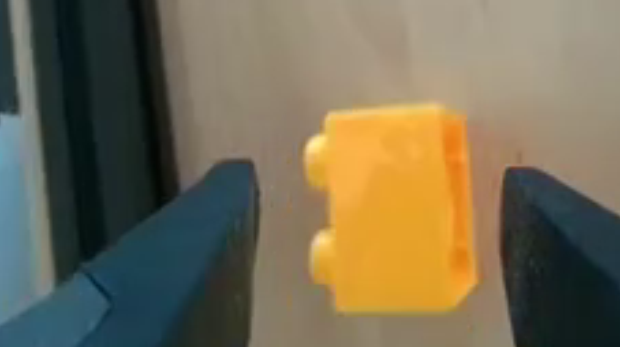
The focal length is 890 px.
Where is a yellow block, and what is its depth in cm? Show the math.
Location: (394, 209)
Opposite edges: (384, 108), (396, 312)
Span in the image = sqrt((396 - 384)**2 + (312 - 108)**2) = 204 px
Physical span ~ 3.2 cm
Depth = focal length * physical span / span in the image = 890 * 3.2 / 204 = 14.0 cm
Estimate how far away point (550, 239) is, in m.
0.086
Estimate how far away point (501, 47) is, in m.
0.166
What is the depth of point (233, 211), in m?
0.089
